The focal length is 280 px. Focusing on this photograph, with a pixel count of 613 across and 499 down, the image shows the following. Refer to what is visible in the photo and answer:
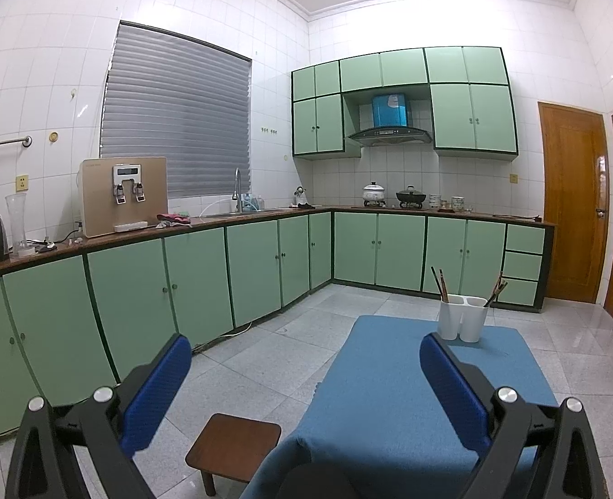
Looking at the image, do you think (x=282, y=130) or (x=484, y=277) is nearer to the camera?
(x=484, y=277)

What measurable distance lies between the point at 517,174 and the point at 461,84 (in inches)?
41.35

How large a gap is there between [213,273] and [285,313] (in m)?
0.787

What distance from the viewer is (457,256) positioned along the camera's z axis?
219.1 cm

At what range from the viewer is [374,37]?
2.622 m

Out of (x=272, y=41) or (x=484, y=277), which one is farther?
(x=272, y=41)

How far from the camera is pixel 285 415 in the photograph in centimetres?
108.1

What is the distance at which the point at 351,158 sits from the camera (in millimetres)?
3138

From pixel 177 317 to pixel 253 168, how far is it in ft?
5.420

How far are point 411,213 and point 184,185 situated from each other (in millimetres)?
1917

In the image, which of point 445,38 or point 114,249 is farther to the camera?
point 445,38

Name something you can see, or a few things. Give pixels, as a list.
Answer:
- water dispenser (124,195)

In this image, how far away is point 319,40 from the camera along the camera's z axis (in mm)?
3010

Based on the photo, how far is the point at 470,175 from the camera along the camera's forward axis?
8.016 feet

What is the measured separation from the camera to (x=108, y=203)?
3.972 ft

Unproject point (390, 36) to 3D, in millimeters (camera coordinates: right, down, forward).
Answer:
(997, -2553, 2517)

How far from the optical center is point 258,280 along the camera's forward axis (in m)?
1.959

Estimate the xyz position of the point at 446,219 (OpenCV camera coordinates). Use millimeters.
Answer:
(1209, -264, 2193)
